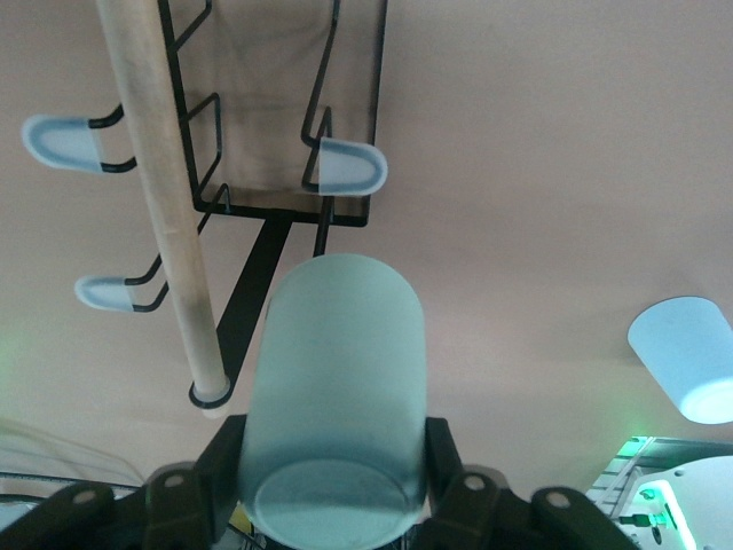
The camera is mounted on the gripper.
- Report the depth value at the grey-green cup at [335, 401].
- 129 mm
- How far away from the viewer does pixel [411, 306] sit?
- 179 mm
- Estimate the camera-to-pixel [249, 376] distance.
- 469 mm
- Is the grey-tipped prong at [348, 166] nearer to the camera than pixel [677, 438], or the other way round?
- the grey-tipped prong at [348, 166]
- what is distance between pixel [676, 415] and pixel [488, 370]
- 225 mm
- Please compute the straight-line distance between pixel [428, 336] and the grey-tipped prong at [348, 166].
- 287 mm
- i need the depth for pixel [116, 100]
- 293 mm
